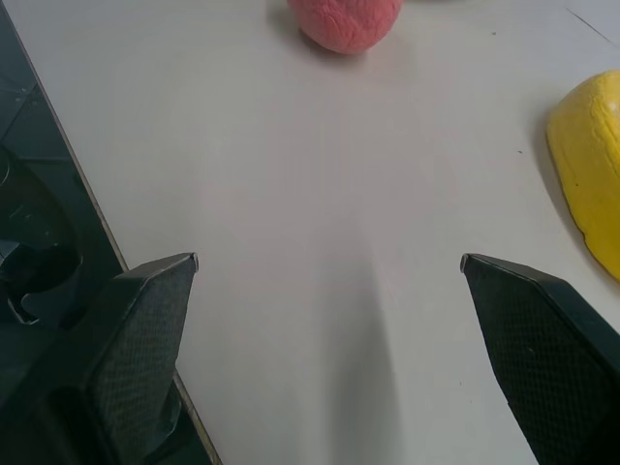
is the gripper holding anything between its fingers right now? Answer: no, there's nothing between the fingers but the bare tabletop.
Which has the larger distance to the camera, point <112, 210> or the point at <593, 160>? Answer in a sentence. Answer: The point at <593, 160> lies farther out.
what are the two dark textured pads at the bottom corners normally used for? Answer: they're gripper fingers, used for grasping and holding objects.
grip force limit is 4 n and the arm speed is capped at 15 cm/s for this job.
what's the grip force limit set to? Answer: 4 n
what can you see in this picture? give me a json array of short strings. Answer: ["pale tabletop", "rounded pinkish-red object", "yellow object", "two dark gripper fingers"]
